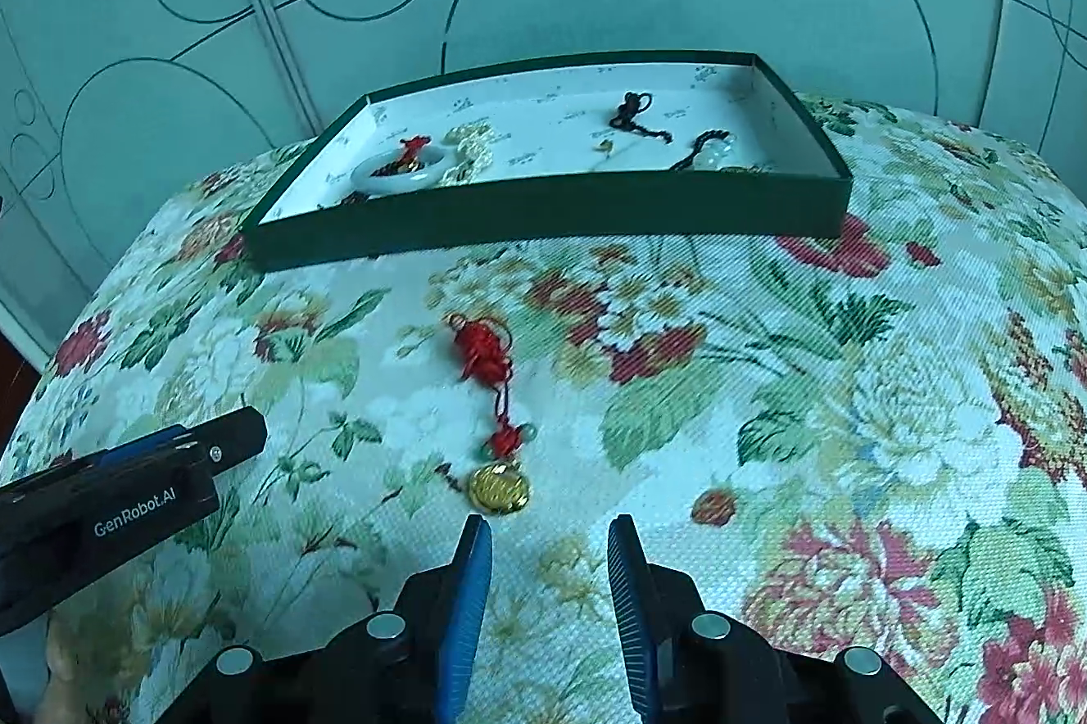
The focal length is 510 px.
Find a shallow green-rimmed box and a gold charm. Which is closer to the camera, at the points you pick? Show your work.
Shallow green-rimmed box: at (552, 178), depth ≈ 20.8 cm
Gold charm: at (498, 490), depth ≈ 15.8 cm
Compare the depths: 15.8 < 20.8
Answer: gold charm
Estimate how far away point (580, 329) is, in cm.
20.0
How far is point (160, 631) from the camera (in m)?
0.145
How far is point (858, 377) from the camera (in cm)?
16.6
